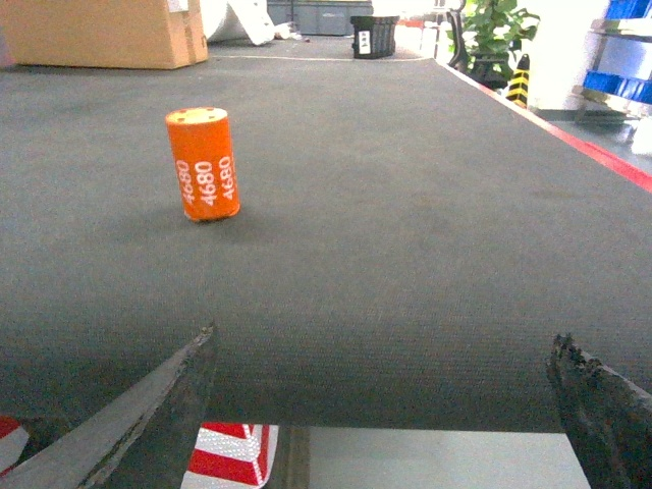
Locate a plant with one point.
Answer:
[494, 35]

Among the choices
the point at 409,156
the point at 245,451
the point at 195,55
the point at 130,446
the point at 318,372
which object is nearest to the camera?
the point at 130,446

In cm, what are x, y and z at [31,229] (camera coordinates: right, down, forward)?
(-23.4, -1.9, 31.5)

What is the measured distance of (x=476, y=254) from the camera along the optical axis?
0.966ft

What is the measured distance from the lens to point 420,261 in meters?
0.285

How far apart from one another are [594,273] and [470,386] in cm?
12.5

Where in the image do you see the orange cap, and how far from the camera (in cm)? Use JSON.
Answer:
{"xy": [205, 164], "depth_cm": 30.0}

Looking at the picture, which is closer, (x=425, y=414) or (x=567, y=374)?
(x=567, y=374)

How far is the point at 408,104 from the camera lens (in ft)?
2.504

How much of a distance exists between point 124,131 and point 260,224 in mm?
361

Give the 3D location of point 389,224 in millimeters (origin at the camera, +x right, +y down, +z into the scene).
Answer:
(45, -24, 331)

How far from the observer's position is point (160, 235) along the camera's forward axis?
31.0cm

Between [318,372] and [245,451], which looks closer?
[318,372]

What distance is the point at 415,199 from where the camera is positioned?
0.376 m

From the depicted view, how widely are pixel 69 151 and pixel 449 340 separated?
488mm

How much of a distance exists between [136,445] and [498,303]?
22.9 centimetres

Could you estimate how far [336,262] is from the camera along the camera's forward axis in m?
0.282

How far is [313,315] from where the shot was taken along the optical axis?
24.0 cm

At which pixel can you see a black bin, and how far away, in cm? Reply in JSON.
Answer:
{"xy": [374, 35], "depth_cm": 137.0}

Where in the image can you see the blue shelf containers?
[623, 87]

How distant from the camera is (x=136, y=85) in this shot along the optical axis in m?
0.888
